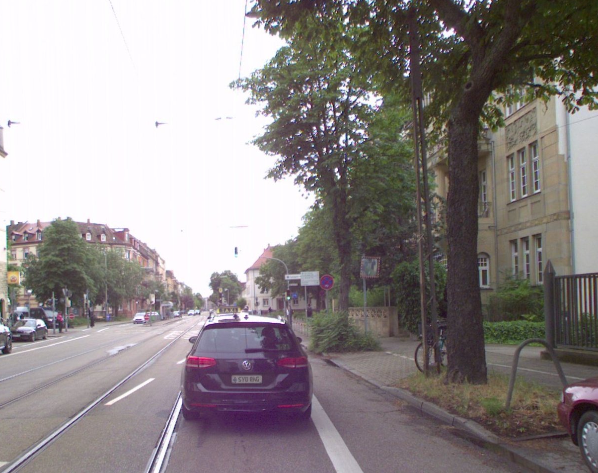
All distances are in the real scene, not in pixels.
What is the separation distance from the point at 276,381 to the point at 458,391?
3.51m

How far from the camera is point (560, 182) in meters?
22.0

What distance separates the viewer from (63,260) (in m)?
54.7

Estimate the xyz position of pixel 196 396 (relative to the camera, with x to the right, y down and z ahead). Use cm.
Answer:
(-124, 190, 551)

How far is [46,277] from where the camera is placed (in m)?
54.5

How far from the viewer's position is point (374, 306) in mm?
25532

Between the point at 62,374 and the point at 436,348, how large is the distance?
8.92 metres

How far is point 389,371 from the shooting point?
11543 mm

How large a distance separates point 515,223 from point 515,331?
7319mm

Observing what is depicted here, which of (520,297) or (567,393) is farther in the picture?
(520,297)

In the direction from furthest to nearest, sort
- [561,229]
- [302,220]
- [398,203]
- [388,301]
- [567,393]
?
[302,220] → [388,301] → [561,229] → [398,203] → [567,393]

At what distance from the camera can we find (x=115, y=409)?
22.6 ft

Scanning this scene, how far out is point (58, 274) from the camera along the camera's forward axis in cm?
5454

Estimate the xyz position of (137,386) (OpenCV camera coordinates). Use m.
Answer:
(-3.27, 2.98, 9.05)

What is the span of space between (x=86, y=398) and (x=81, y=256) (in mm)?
53192

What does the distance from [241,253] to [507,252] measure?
19.6m

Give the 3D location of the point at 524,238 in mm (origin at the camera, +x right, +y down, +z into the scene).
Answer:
(10110, 282, 24248)

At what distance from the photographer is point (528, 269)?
86.7 ft

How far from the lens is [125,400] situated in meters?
7.62

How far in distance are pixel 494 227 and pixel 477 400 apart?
20.3 meters

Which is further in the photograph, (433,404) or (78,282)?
(78,282)

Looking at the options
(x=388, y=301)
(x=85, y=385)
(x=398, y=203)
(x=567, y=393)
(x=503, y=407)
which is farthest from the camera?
(x=388, y=301)

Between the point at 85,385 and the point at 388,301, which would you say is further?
the point at 388,301
